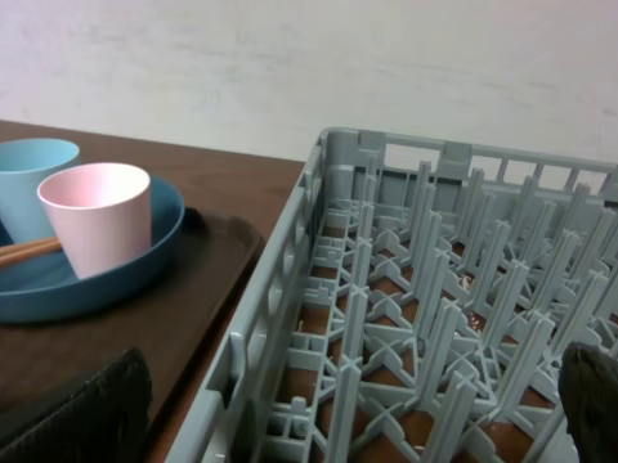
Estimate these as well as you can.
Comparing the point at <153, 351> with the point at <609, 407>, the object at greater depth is the point at <153, 351>.
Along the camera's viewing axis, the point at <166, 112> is 24 in out.
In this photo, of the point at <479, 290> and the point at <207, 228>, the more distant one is the point at <207, 228>.
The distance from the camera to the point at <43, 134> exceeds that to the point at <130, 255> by 12 in.
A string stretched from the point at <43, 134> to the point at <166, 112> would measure 7 in.
